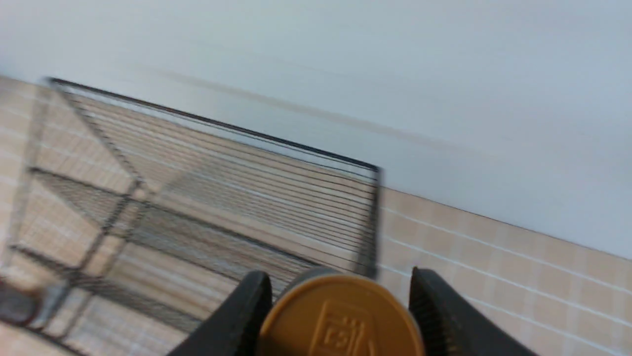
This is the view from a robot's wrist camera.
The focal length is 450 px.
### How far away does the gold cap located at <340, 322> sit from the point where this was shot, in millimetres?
86 millimetres

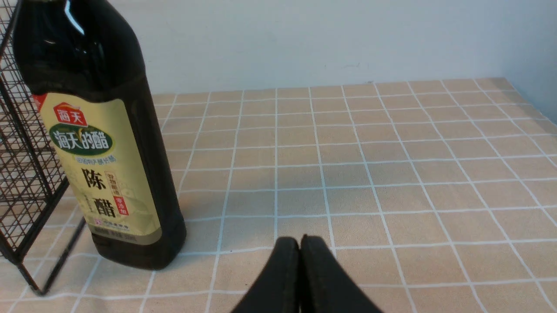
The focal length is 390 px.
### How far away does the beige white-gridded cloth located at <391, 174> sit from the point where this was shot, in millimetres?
402 millimetres

